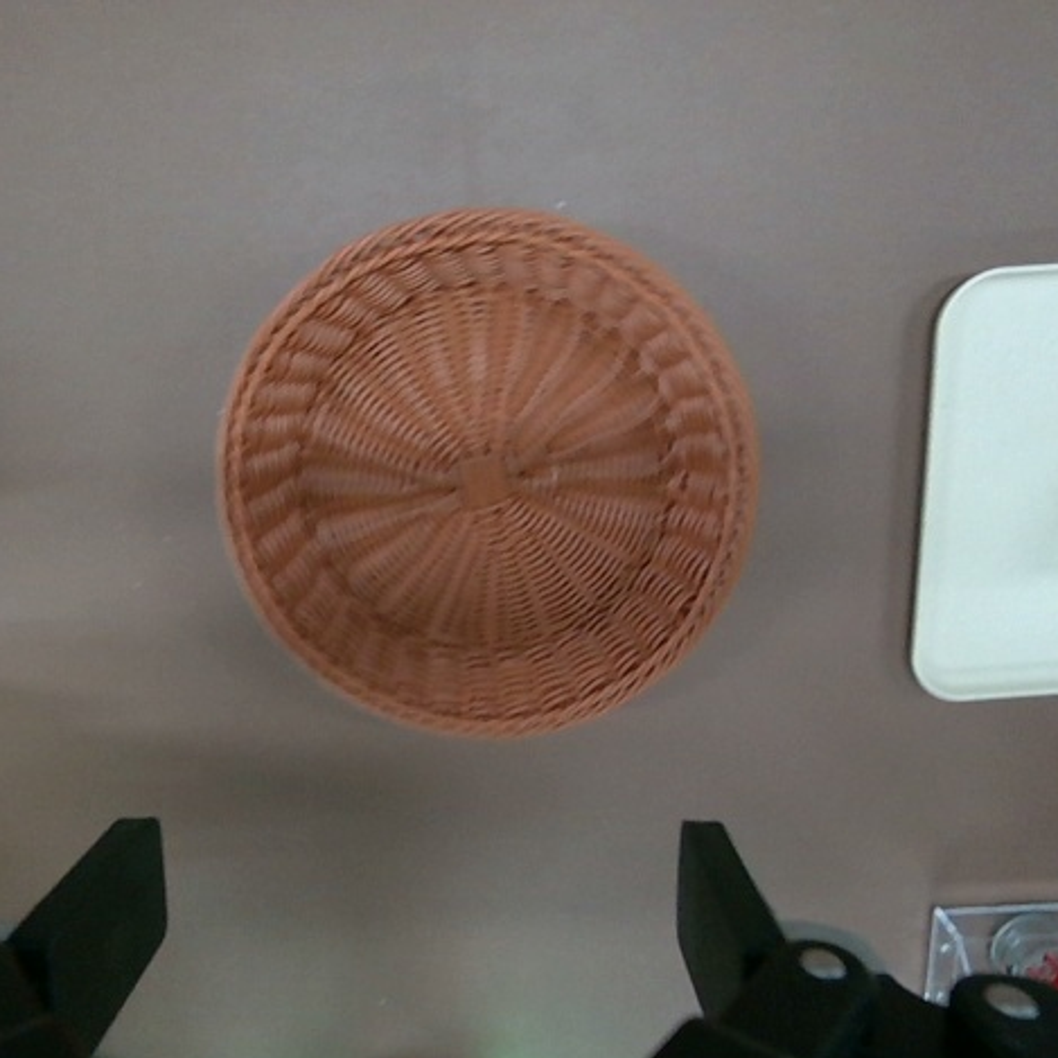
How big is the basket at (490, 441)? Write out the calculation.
Physical size ≈ 28.9 cm
Edges: (301, 285), (676, 660)
Size in pixels = √((676 - 301)² + (660 - 285)²) = 530 px
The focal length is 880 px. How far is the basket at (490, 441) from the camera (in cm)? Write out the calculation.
Depth = focal length · physical size / size in pixels = 880 · 28.9 / 530 = 48.0 cm
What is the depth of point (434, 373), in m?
0.498
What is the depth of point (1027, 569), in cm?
54.2
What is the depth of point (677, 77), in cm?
46.4
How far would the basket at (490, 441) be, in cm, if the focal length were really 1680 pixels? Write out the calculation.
Depth = focal length · physical size / size in pixels = 1680 · 28.9 / 530 = 91.6 cm
